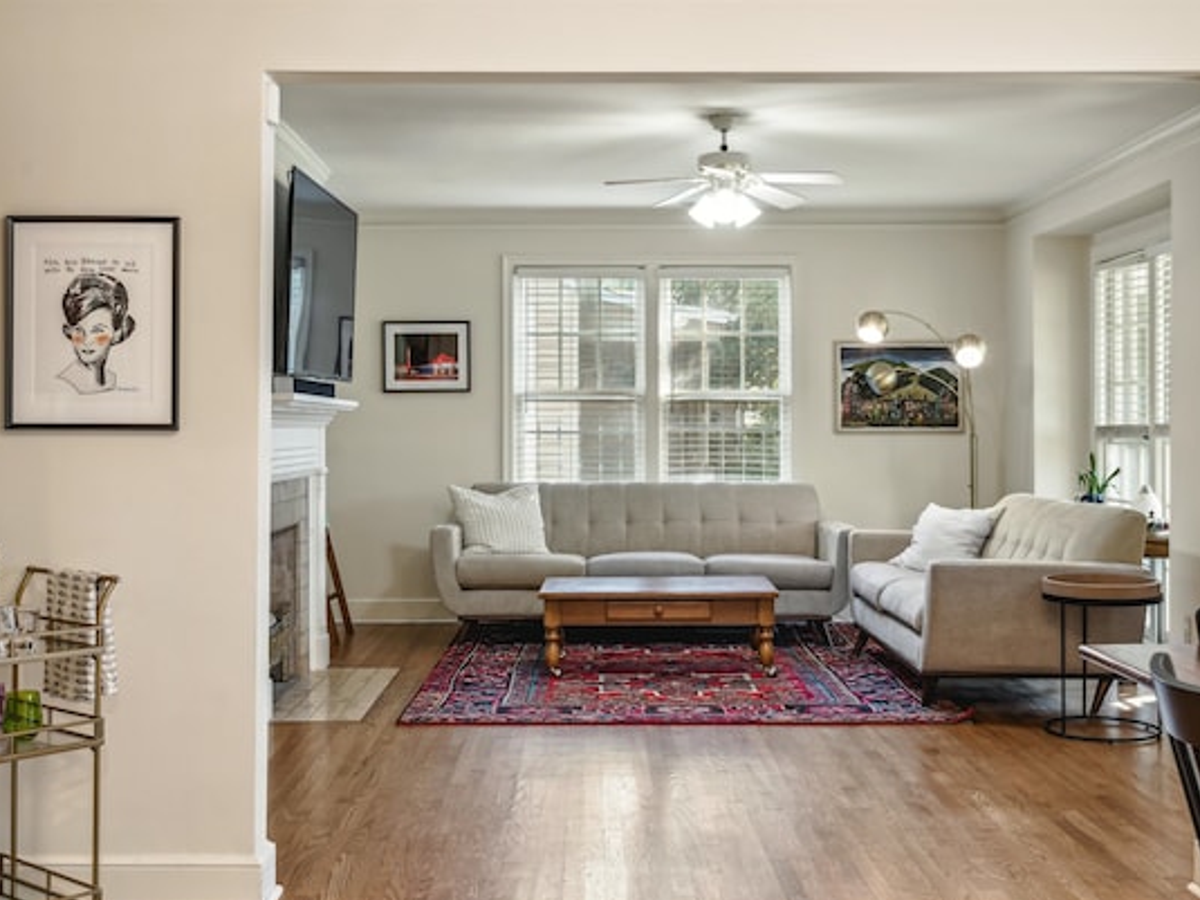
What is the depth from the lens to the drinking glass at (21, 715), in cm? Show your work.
Opposite edges: (23, 689), (23, 741)
Physical span parallel to the image plane: about 11.6 cm
Apparent span = 741 - 689 = 52 px
Focal length: about 1260 px
Depth = focal length * physical span / apparent span = 1260 * 11.6 / 52 = 281.1 cm
